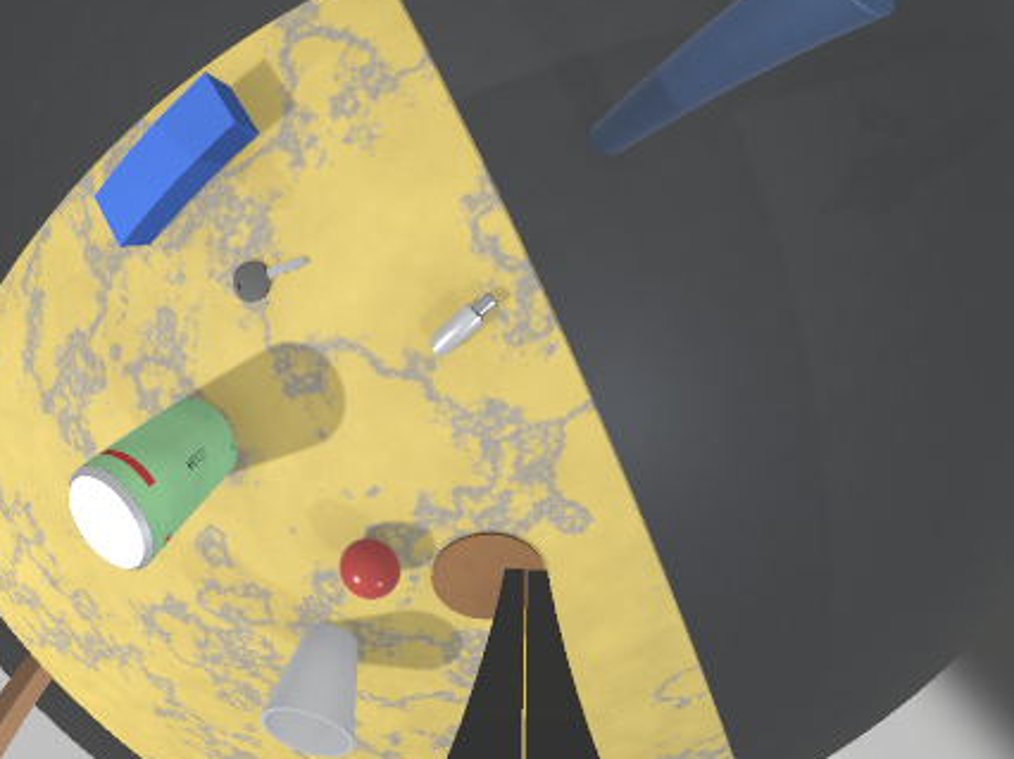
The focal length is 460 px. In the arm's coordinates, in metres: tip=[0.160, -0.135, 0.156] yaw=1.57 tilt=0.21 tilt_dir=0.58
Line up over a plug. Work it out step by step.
Plug: at (462, 324)
Spot straight below the gripper: (498, 415)
Offset right in the image: about -0.021 m
Offset up in the image: about 0.063 m
Image right, in the arm's axes = (cos(yaw), sin(yaw)) = (cos(1.57), sin(1.57)) = (0.001, 1.000)
Image up, in the arm's axes = (-sin(yaw), cos(yaw)) = (-1.000, 0.001)
Move = offset right * image right + offset up * image up = -0.021 * (0.001, 1.000) + 0.063 * (-1.000, 0.001) = (-0.063, -0.021) m
New position = tip + move = (0.160, -0.135) + (-0.063, -0.021) = (0.097, -0.156) m
Length of the move = sqrt((-0.063)^2 + (-0.021)^2) = 0.066 m
Already lined up (within 0.02 m)? 0.066 >= 0.02, so no
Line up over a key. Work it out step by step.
Key: at (260, 277)
Spot straight below the gripper: (498, 415)
Offset right in the image: about -0.153 m
Offset up in the image: about 0.097 m
Image right, in the arm's axes = (cos(yaw), sin(yaw)) = (cos(1.57), sin(1.57)) = (0.001, 1.000)
Image up, in the arm's axes = (-sin(yaw), cos(yaw)) = (-1.000, 0.001)
Move = offset right * image right + offset up * image up = -0.153 * (0.001, 1.000) + 0.097 * (-1.000, 0.001) = (-0.097, -0.153) m
New position = tip + move = (0.160, -0.135) + (-0.097, -0.153) = (0.063, -0.288) m
Length of the move = sqrt((-0.097)^2 + (-0.153)^2) = 0.181 m
Already lined up (within 0.02 m)? 0.181 >= 0.02, so no
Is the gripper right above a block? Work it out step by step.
Block: at (174, 160)
Spot straight below the gripper: (498, 415)
Offset right in the image: about -0.198 m
Offset up in the image: about 0.176 m
Image right, in the arm's axes = (cos(yaw), sin(yaw)) = (cos(1.57), sin(1.57)) = (0.001, 1.000)
Image up, in the arm's axes = (-sin(yaw), cos(yaw)) = (-1.000, 0.001)
Move = offset right * image right + offset up * image up = -0.198 * (0.001, 1.000) + 0.176 * (-1.000, 0.001) = (-0.176, -0.198) m
New position = tip + move = (0.160, -0.135) + (-0.176, -0.198) = (-0.016, -0.333) m
Length of the move = sqrt((-0.176)^2 + (-0.198)^2) = 0.265 m
Lined up (within 0.02 m)? 0.265 >= 0.02, so no
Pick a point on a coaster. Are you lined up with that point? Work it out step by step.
Coaster: at (479, 572)
Spot straight below the gripper: (498, 415)
Offset right in the image: about -0.017 m
Offset up in the image: about -0.127 m
Image right, in the arm's axes = (cos(yaw), sin(yaw)) = (cos(1.57), sin(1.57)) = (0.001, 1.000)
Image up, in the arm's axes = (-sin(yaw), cos(yaw)) = (-1.000, 0.001)
Move = offset right * image right + offset up * image up = -0.017 * (0.001, 1.000) + (-0.127) * (-1.000, 0.001) = (0.127, -0.017) m
New position = tip + move = (0.160, -0.135) + (0.127, -0.017) = (0.287, -0.152) m
Length of the move = sqrt(0.127^2 + (-0.017)^2) = 0.128 m
Lined up (within 0.02 m)? 0.128 >= 0.02, so no
